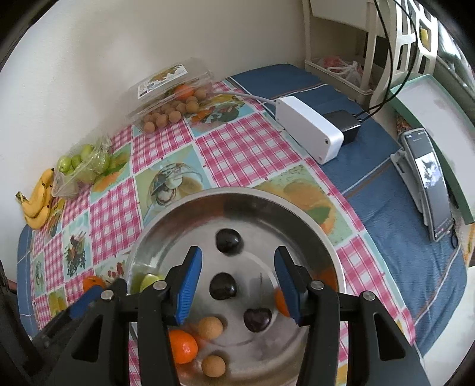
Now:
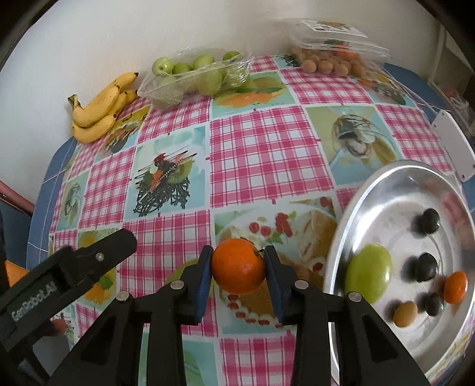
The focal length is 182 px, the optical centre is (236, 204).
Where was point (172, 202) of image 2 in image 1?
[80, 266]
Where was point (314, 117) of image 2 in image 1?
[139, 182]
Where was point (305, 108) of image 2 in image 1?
[135, 177]
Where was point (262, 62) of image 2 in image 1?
[125, 134]
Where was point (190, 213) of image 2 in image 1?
[86, 271]
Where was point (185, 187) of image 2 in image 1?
[84, 255]
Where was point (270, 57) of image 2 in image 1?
[131, 125]
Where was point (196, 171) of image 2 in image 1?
[86, 244]
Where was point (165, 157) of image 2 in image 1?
[74, 237]
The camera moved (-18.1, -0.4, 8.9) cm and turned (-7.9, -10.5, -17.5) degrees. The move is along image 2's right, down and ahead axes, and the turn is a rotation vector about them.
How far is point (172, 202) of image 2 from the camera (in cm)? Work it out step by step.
In image 1: (80, 266)
Lens distortion: too large to triangulate
Depth by eye ≈ 18.9 cm
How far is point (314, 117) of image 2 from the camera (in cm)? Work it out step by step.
In image 1: (139, 182)
Lens distortion: too large to triangulate
Depth by eye ≈ 19.0 cm
